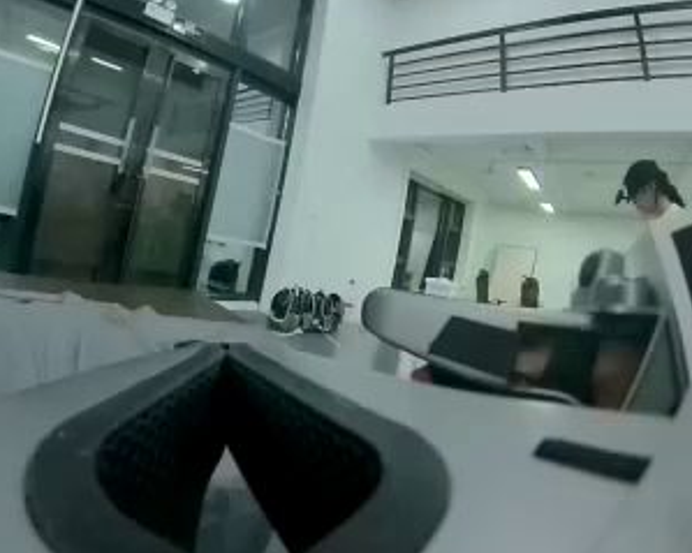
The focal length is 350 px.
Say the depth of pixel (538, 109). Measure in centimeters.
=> Maybe 336.7 centimeters.
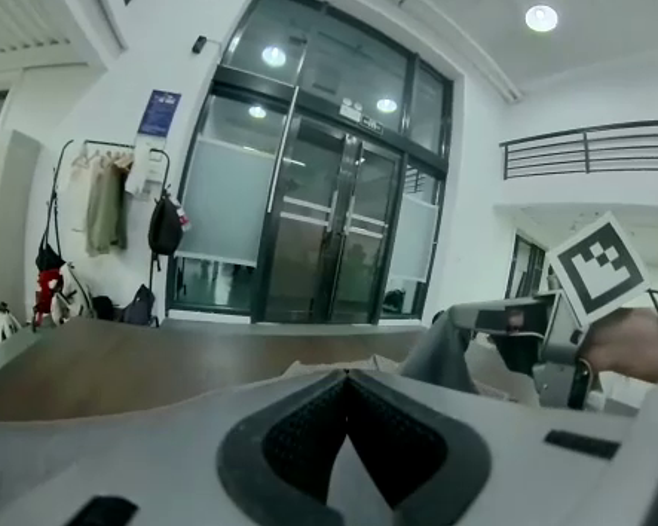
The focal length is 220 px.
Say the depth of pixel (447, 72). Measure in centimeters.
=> Maybe 286.5 centimeters.
